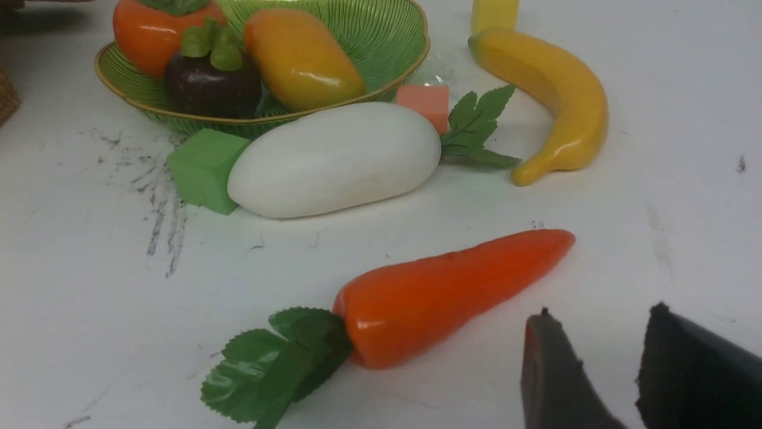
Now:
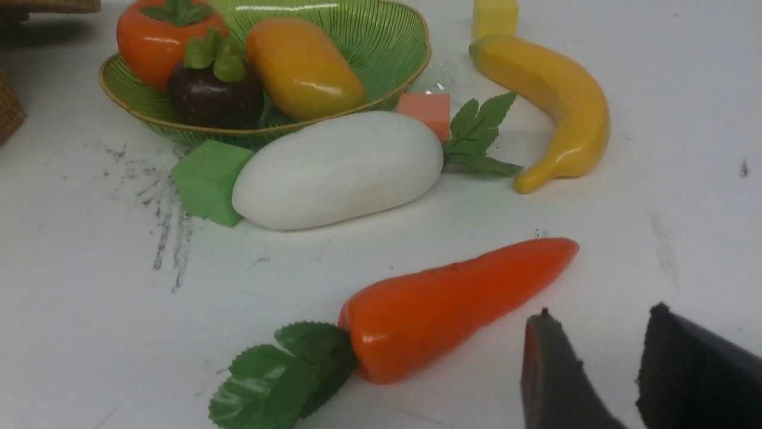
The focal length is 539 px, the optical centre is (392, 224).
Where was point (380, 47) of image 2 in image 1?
[379, 40]
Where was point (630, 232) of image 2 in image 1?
[627, 225]
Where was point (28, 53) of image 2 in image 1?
[24, 41]
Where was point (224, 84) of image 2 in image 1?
[220, 73]
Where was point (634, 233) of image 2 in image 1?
[631, 226]
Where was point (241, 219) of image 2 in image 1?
[237, 207]
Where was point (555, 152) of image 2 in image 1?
[553, 144]
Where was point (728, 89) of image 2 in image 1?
[726, 86]
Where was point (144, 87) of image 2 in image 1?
[140, 75]
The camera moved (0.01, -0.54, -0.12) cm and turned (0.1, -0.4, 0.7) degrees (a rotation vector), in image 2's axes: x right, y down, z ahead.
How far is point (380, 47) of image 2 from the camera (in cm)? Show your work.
In image 1: (379, 40)
Lens distortion: small
Corrected for the turn = (379, 40) rotated by (-0.1, 0.4, -0.7) degrees = (381, 41)
Parallax in y = 41 - 47 = -6 px, too small to triangulate
Depth ≈ 46.6 cm
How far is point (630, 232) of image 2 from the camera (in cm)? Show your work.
In image 1: (627, 225)
Lens distortion: small
Corrected for the turn = (627, 225) rotated by (-0.1, 0.4, -0.7) degrees = (631, 223)
Parallax in y = 223 - 232 = -9 px, too small to triangulate
Depth ≈ 30.9 cm
